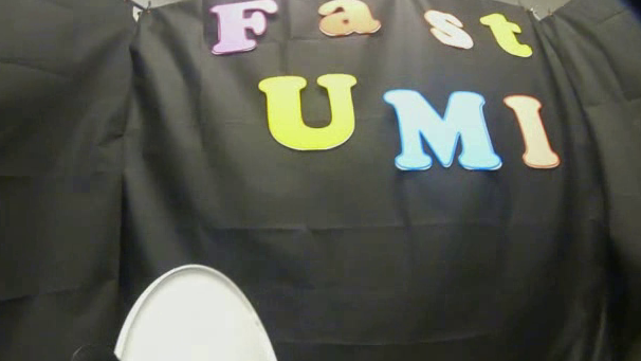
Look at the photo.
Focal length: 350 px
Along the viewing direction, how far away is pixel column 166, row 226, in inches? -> About 38.9 inches
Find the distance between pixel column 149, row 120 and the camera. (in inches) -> About 41.8 inches
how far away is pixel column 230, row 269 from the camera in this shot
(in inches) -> About 38.1 inches
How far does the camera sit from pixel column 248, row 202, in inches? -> About 39.9 inches
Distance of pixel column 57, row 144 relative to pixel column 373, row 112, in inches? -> About 37.2 inches
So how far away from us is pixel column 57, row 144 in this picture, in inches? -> About 30.2 inches
